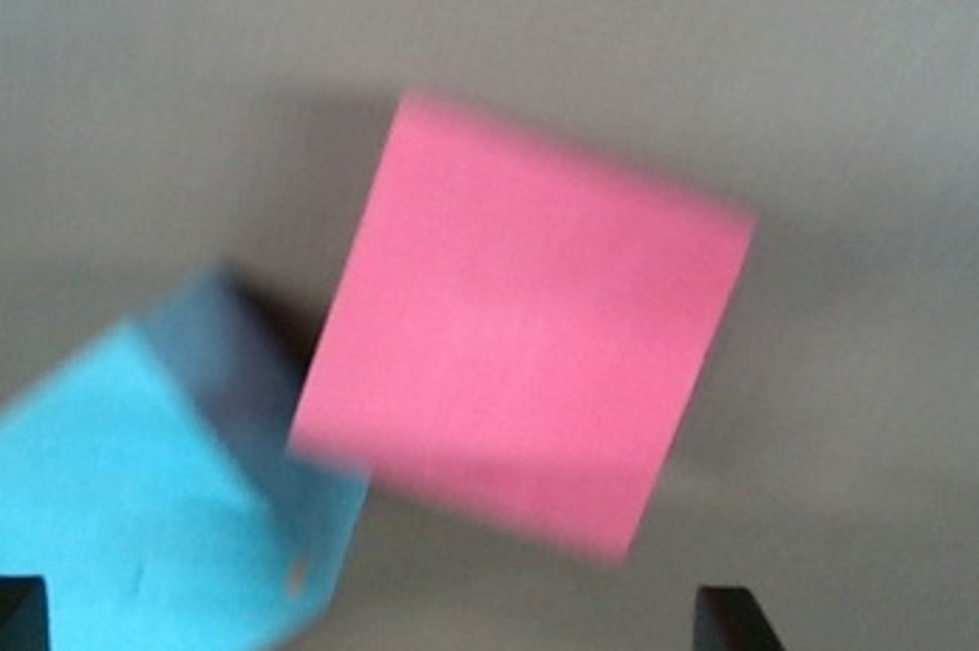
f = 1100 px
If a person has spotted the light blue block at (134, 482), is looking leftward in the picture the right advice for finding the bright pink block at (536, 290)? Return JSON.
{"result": "no"}
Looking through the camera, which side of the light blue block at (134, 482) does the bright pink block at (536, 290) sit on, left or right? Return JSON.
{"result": "right"}
